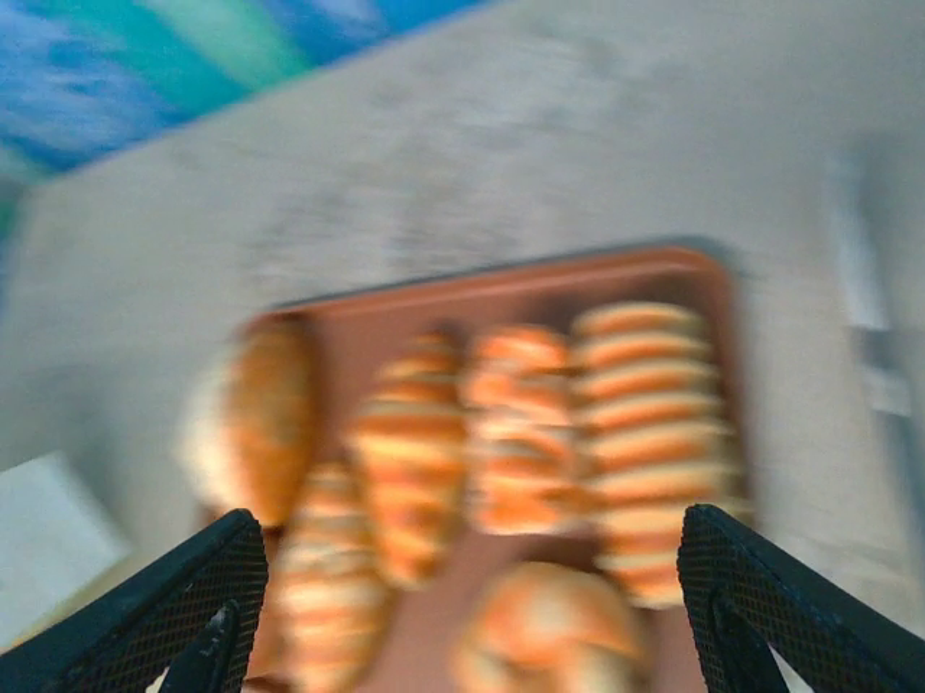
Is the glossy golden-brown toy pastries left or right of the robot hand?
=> Left.
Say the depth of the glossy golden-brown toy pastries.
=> 12.5 in.
